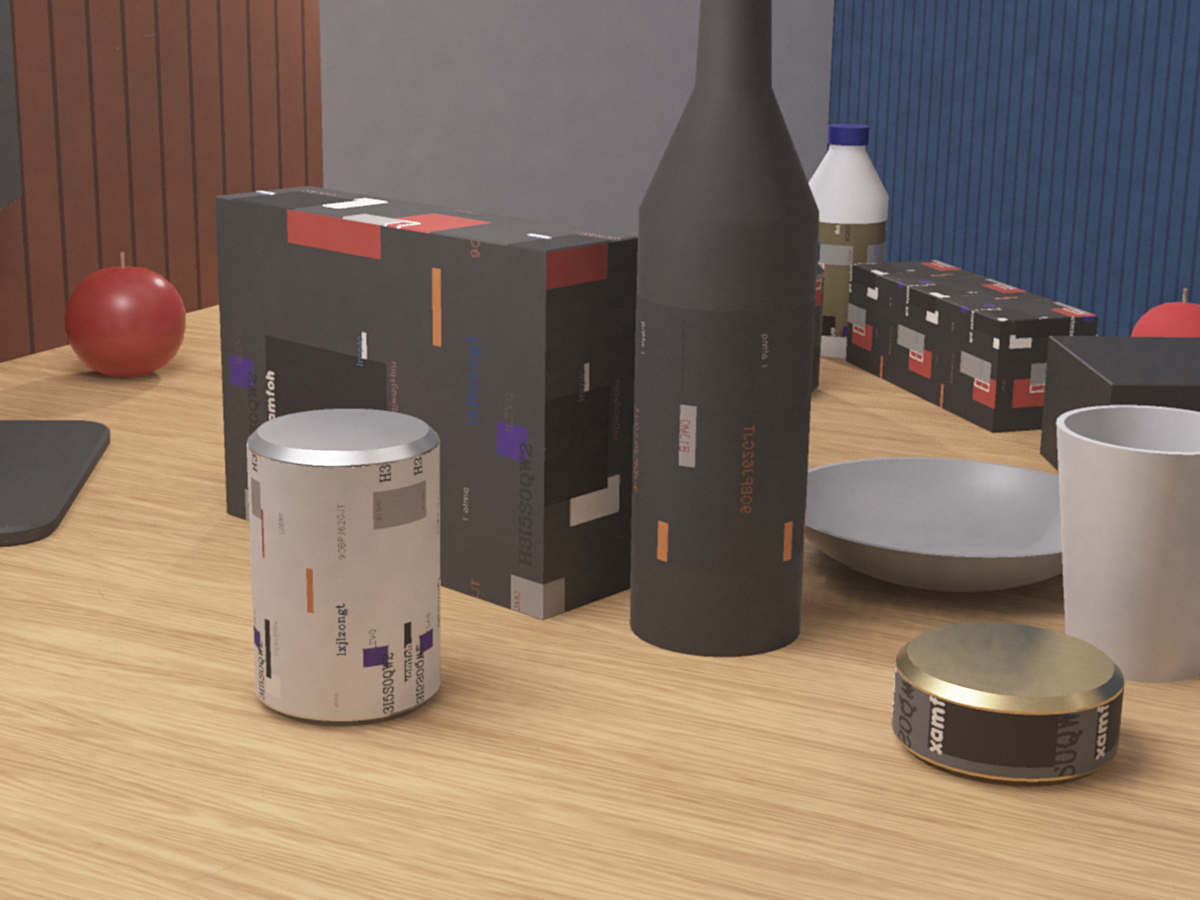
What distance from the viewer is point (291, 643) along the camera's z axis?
0.73 metres

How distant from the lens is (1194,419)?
82.1 centimetres

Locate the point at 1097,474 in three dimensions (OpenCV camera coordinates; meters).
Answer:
(0.202, 0.010, 0.773)

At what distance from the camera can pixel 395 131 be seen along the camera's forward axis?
13.883 feet

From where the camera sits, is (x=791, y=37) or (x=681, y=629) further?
(x=791, y=37)

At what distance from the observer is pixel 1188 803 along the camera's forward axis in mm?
683

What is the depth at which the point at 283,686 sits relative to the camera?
734 mm

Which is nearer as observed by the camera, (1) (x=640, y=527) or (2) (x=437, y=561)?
(2) (x=437, y=561)

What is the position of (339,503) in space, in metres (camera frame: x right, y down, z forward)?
(-0.097, 0.020, 0.708)

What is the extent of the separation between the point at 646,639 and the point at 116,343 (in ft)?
1.87

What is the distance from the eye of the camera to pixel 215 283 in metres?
1.54

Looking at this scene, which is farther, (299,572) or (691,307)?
(691,307)

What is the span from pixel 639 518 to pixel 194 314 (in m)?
0.78

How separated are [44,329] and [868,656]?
77.5 cm

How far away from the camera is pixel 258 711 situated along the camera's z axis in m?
0.75

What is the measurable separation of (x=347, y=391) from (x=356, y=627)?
8.50 inches

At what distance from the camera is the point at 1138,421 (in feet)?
2.72
